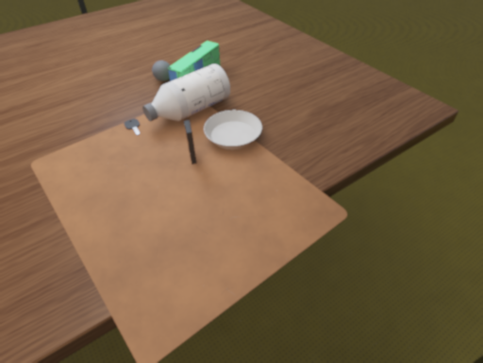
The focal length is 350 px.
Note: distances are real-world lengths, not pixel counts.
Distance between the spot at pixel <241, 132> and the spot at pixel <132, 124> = 21 cm
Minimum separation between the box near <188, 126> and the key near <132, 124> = 11 cm
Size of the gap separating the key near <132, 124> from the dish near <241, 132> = 12 cm
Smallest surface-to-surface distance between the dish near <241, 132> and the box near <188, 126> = 3 cm
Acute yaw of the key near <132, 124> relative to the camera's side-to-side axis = 61°
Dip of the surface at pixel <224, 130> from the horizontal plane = 0°
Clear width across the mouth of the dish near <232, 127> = 10 cm
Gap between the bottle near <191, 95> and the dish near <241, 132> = 3 cm
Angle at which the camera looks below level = 46°
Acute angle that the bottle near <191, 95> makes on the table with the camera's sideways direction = 40°
